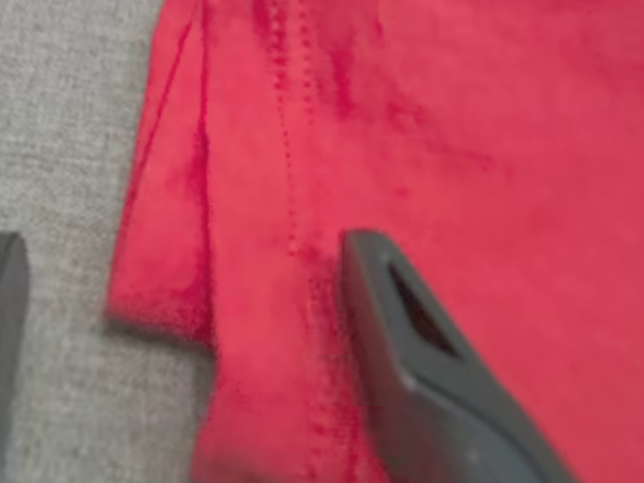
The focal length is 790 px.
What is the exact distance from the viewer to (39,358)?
9.7cm

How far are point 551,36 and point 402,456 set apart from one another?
0.083m

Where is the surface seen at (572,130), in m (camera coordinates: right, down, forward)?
(0.040, -0.018, 0.133)

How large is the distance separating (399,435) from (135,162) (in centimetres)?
5.5

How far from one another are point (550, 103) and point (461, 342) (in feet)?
0.199

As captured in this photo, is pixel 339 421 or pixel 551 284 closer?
pixel 339 421

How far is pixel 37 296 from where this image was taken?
0.102m

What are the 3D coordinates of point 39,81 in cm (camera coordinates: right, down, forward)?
(-4.6, -2.6, 12.1)

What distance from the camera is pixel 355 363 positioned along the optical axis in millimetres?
101

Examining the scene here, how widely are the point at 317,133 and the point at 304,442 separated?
0.160ft

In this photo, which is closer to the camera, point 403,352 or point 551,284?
point 403,352

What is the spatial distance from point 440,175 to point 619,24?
1.85 inches

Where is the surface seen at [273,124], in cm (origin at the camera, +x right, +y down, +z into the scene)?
(-0.8, -1.8, 12.0)

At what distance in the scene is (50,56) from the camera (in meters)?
0.125

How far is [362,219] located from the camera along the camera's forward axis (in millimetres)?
116

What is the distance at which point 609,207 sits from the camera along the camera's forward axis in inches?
5.04

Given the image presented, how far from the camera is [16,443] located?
3.59 inches

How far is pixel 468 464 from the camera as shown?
7.5 cm

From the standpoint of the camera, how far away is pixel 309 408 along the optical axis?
3.76 inches
